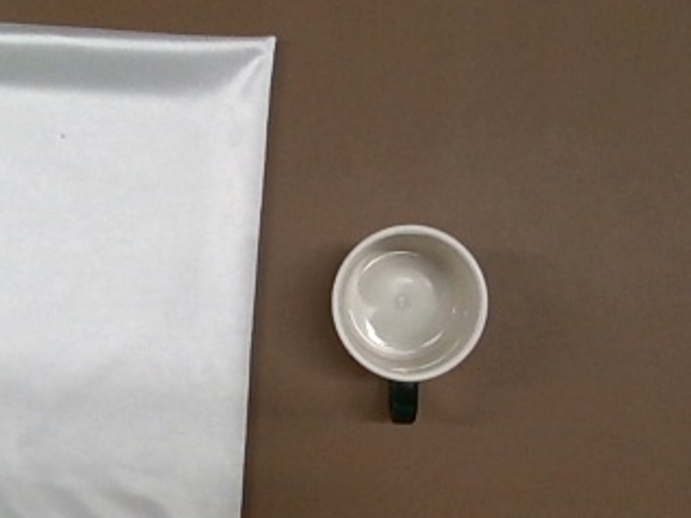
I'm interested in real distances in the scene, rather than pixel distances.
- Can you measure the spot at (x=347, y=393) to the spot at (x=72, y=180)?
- 0.248 m
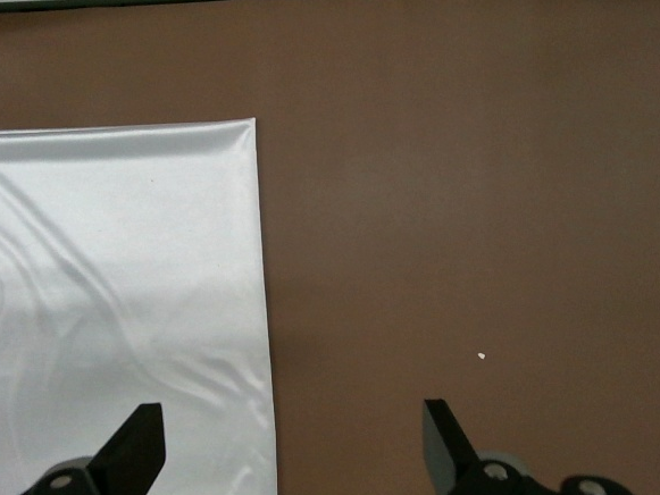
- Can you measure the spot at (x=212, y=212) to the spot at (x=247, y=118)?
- 0.138 m
